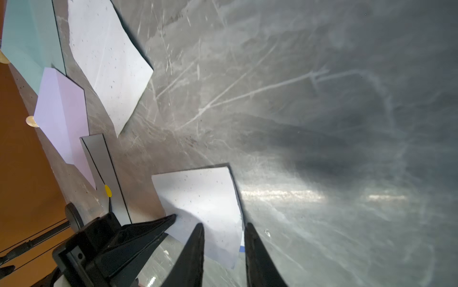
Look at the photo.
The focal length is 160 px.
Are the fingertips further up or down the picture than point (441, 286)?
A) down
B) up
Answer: B
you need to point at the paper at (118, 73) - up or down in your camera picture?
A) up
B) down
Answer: A
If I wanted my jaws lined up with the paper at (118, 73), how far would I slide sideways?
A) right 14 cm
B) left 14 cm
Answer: B
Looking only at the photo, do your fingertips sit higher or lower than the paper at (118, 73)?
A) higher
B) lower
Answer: B
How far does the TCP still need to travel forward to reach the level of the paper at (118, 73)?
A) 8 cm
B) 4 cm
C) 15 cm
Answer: C
